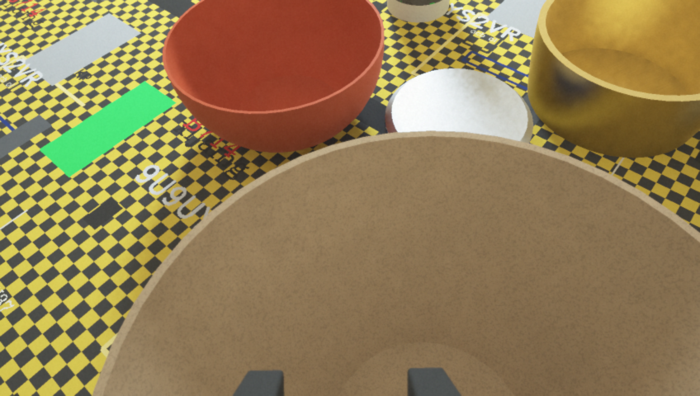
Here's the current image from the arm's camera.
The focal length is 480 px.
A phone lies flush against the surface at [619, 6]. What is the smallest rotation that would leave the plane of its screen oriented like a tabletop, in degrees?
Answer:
around 84°
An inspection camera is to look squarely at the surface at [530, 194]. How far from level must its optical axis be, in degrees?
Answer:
around 38°
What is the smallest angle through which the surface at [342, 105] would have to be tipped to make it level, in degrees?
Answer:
around 86°
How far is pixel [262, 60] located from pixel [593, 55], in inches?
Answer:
around 9.4 inches
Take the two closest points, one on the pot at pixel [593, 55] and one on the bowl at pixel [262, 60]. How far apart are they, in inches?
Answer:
around 3.7 inches
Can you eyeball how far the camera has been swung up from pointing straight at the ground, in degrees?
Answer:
around 36°
